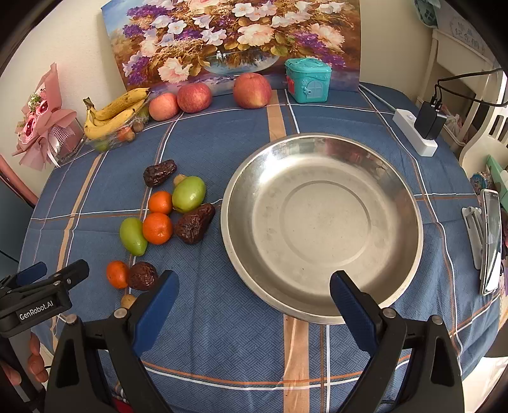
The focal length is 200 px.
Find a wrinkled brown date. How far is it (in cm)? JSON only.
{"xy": [191, 227], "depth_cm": 20.9}
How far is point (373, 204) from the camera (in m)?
0.22
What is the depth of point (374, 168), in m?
0.22
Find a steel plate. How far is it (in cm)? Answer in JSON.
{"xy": [313, 205], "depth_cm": 23.1}
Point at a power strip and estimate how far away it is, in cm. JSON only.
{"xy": [404, 119], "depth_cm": 26.1}
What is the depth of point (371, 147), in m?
0.25
